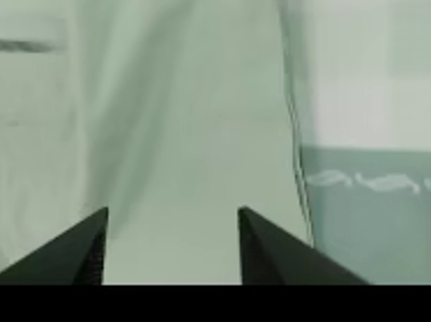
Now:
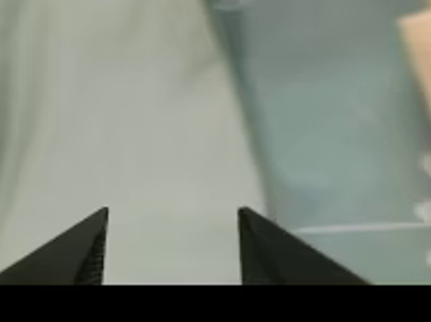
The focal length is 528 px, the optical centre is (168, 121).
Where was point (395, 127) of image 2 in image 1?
out of view
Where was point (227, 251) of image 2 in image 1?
out of view
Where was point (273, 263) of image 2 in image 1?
on the gripper
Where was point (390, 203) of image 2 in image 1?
out of view
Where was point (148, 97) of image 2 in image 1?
hidden
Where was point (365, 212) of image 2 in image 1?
out of view
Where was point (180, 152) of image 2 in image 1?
hidden
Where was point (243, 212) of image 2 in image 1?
on the gripper
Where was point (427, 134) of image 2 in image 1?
out of view
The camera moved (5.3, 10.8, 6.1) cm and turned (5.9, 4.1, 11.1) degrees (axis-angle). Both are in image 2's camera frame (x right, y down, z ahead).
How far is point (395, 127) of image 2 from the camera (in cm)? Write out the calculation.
Match in image 1: out of view, so can't triangulate
Depth by eye ≈ 22.0 cm
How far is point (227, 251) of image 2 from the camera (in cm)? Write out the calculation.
Match in image 1: out of view, so can't triangulate
Depth by eye ≈ 27.9 cm
